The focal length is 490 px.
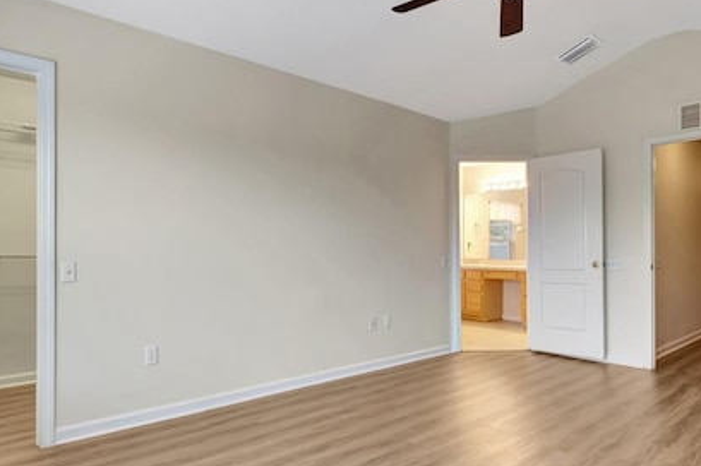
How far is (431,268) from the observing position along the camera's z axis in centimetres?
513

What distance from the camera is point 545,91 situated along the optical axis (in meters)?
4.89

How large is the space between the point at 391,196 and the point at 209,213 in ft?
6.11

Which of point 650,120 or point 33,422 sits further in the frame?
point 650,120

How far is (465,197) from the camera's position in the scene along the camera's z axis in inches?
323

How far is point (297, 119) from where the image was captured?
411 centimetres

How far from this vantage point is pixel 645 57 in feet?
14.3

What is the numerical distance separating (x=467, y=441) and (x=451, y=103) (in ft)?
10.8

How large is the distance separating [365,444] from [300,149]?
93.1 inches

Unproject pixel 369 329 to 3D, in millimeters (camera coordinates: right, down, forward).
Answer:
(187, 905, 4529)

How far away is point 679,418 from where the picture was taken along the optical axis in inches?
119

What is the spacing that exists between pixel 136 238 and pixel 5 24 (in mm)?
1328

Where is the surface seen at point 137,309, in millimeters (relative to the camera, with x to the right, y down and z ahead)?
(-1350, 498, 3238)

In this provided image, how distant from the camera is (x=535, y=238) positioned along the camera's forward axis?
16.9 ft

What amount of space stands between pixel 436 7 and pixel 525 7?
63cm

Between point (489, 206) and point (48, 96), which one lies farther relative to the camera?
point (489, 206)

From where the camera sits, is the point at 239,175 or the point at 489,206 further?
the point at 489,206

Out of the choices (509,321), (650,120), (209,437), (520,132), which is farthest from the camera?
(509,321)

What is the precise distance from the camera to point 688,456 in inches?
97.0

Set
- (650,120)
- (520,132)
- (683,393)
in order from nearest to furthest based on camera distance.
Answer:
(683,393) → (650,120) → (520,132)

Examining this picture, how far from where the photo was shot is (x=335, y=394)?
149 inches

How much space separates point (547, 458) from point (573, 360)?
2475 mm

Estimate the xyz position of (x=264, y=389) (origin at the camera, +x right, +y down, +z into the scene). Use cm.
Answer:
(-65, 121, 377)
